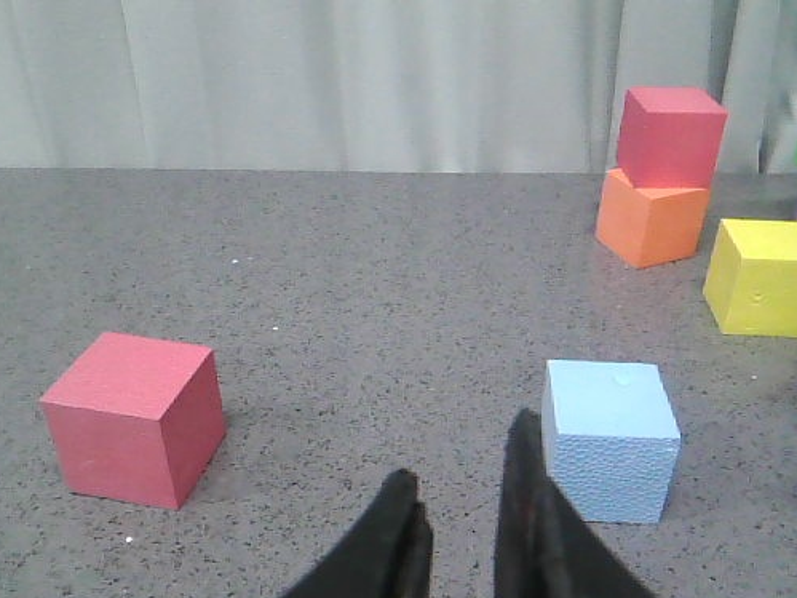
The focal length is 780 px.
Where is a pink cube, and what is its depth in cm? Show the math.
Position in the image: (134, 408)
Opposite edges: (40, 402), (223, 433)
Size in pixels = √((223 - 40)² + (433 - 402)²) = 186 px
True size ≈ 9.2 cm
Depth = focal length × true size / size in pixels = 780 × 9.2 / 186 = 38.6 cm
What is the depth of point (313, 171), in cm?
76.2
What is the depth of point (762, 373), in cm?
52.2
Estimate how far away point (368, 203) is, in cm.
70.8
